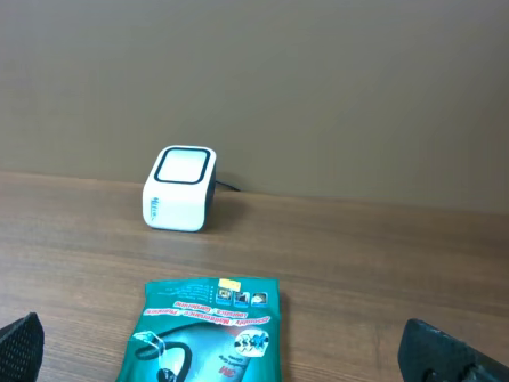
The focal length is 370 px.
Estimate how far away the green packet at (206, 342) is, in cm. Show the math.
True size ≈ 12.7 cm
Endpoints: (128, 342), (279, 342)
Size in pixels = 279 − 128 = 151 px
Distance = focal length × true size / size in pixels = 370 × 12.7 / 151 = 31.1 cm
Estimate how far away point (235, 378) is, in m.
0.281
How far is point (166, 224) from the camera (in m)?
0.518
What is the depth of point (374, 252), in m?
0.470
